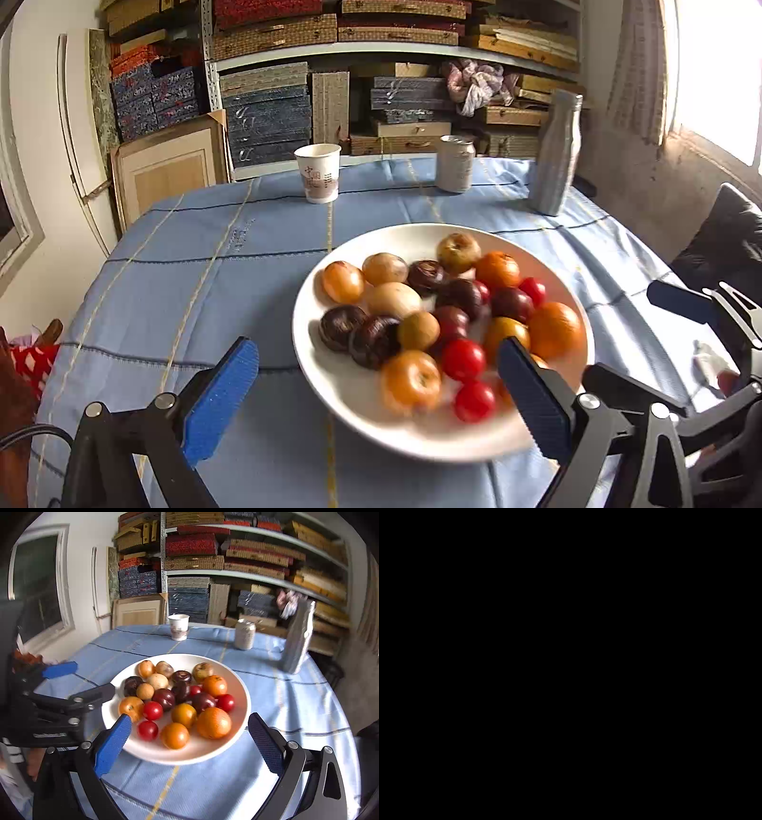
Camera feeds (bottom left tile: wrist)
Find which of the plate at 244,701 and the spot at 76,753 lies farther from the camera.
the plate at 244,701
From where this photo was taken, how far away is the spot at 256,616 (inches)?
43.9 in
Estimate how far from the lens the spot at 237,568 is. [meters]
0.931 m
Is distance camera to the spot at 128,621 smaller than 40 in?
no
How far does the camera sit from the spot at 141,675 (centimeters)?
30.0 cm
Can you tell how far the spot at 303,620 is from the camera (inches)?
10.6 in
